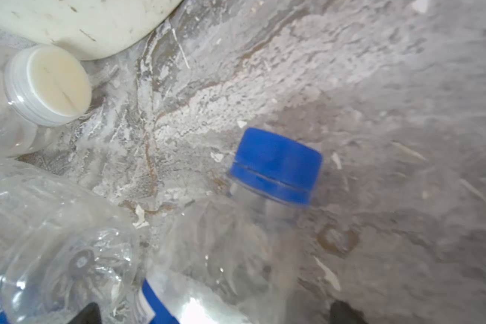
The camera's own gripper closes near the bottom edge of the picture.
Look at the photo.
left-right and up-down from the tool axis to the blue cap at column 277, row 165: Right: 24 millimeters; up: 49 millimeters.
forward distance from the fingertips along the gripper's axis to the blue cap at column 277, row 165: 19 millimeters.
